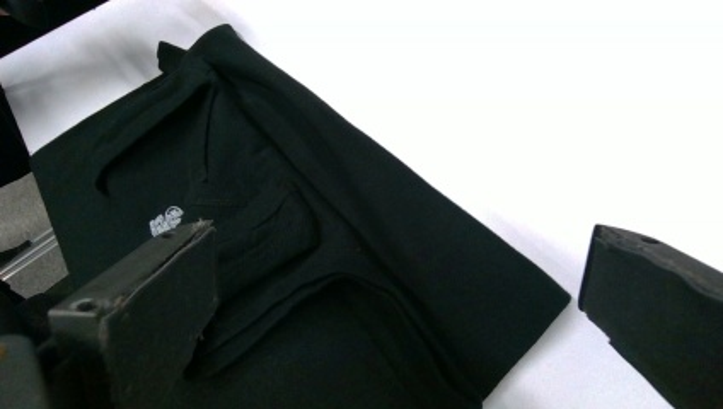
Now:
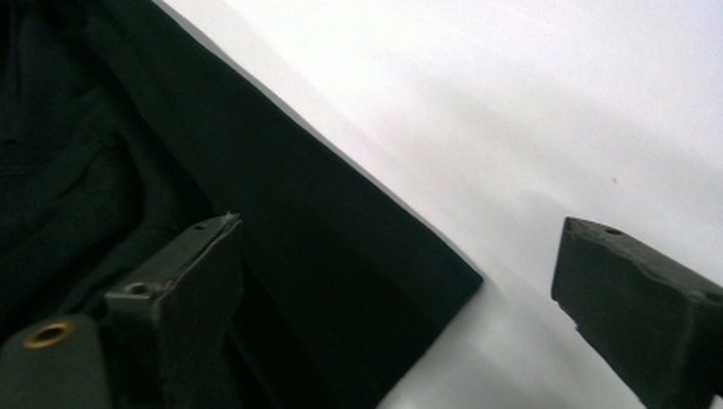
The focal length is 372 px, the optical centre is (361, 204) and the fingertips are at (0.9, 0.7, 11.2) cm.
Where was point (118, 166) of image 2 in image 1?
[302, 204]
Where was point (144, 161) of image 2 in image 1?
[317, 202]
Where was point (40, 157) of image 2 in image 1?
[236, 194]
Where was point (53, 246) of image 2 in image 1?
[265, 257]
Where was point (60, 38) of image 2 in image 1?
[239, 109]
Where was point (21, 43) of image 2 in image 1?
[215, 112]
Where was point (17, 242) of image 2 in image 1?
[242, 252]
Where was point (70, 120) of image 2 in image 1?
[254, 168]
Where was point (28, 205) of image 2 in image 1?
[243, 227]
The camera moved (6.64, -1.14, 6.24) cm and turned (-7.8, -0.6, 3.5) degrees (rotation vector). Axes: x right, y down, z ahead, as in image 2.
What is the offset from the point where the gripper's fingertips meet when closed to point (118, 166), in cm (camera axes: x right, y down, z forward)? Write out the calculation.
Same point in image 1: (302, 204)
Lens distortion: small
With the camera's turn undone = (302, 204) rotated by (7.8, 0.6, -3.5) degrees = (304, 157)
Disparity in x = 304 − 118 = 186 px
Pixels from centre = 304 − 361 = -57 px
Depth = (focal length × move right − pixels from centre × move ahead) ÷ disparity = (372 × 6.64 − (-57) × 6.24) ÷ 186 = (2470.08 − (-355.68)) ÷ 186 = 2825.76 ÷ 186 = 15.2 cm
Right of the camera = (x − centre x) × depth ÷ focal length = (118 − 361) × 15.2 ÷ 372 = -9.9 cm
Down from the camera = (y − centre y) × depth ÷ focal length = (166 − 204) × 15.2 ÷ 372 = -1.6 cm
Offset = (right, down, depth) − fingertips = (-9.9, -1.6, 15.2) − (0.9, 0.7, 11.2) = (-10.8, -2.3, 4.0) cm
Between the fingers? no
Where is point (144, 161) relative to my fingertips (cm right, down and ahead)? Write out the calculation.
Same point in image 1: (317, 202)
Lens distortion: small
With the camera's turn undone = (317, 202) rotated by (7.8, 0.6, -3.5) degrees = (319, 154)
Disparity in x = 319 − 144 = 175 px
Pixels from centre = 319 − 361 = -42 px
Depth = (focal length × move right − pixels from centre × move ahead) ÷ disparity = (372 × 6.64 − (-42) × 6.24) ÷ 175 = (2470.08 − (-262.08)) ÷ 175 = 2732.16 ÷ 175 = 15.6 cm
Right of the camera = (x − centre x) × depth ÷ focal length = (144 − 361) × 15.6 ÷ 372 = -9.1 cm
Down from the camera = (y − centre y) × depth ÷ focal length = (161 − 204) × 15.6 ÷ 372 = -1.8 cm
Offset = (right, down, depth) − fingertips = (-9.1, -1.8, 15.6) − (0.9, 0.7, 11.2) = (-10.0, -2.5, 4.4) cm
Between the fingers? no
